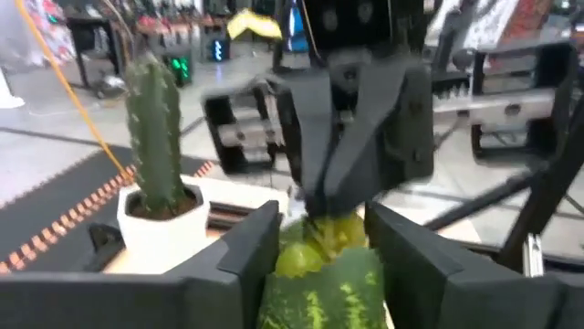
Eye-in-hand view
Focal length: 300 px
**Looking at the image, is the cactus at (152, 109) situated on the gripper's left or right?**
Left!

**How far does the TCP still need to travel forward to reach the level of the cactus?**
Still 0.268m.

